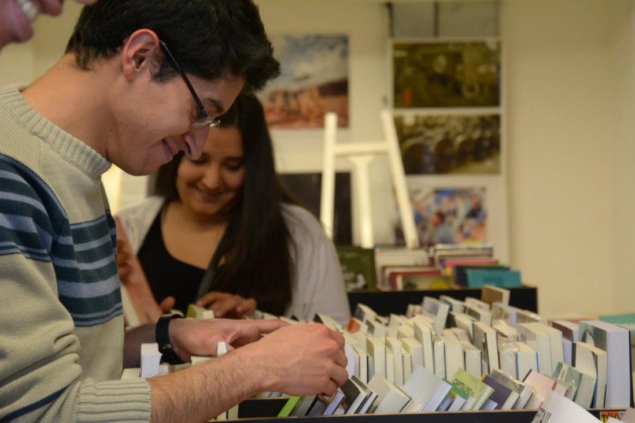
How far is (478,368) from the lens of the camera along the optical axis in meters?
1.17

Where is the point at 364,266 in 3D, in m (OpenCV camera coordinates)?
(0.18, 0.21, 2.94)

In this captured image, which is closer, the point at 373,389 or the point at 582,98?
the point at 373,389

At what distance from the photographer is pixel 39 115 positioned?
1.08 m

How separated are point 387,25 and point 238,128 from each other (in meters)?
2.61

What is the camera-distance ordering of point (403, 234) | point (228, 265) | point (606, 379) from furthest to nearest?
point (403, 234) → point (228, 265) → point (606, 379)

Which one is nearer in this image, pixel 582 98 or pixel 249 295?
pixel 249 295

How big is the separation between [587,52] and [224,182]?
10.7 feet

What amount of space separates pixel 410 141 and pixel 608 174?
123cm

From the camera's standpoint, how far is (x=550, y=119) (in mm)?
4562

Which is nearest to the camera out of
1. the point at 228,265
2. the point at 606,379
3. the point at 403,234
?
the point at 606,379

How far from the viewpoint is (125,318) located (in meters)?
1.99

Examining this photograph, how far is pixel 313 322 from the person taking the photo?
4.52 feet

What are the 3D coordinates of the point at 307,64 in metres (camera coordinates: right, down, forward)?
(-0.06, -0.85, 4.42)

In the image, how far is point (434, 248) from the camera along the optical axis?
3.60m

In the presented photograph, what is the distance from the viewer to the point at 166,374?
3.59ft

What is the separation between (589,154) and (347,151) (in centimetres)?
165

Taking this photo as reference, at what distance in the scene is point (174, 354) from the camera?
4.67 ft

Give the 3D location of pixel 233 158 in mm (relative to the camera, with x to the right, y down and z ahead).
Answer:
(-222, -142, 2027)

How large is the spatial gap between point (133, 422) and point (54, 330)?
0.15 m

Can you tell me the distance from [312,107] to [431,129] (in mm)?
698

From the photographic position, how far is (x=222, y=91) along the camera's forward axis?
3.88 feet

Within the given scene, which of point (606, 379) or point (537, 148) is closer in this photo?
point (606, 379)
